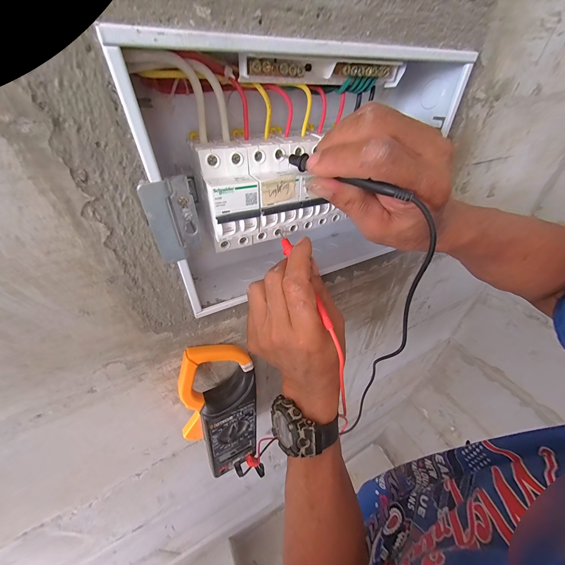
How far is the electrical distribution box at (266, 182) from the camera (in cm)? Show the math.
Endpoints: (105, 59), (476, 59)
Real span ~ 37.5 cm
Span in pixels = 476 - 105 = 371 px
Focal length ~ 240 px
Distance from the camera = focal length * real span / span in pixels = 240 * 37.5 / 371 = 24.3 cm
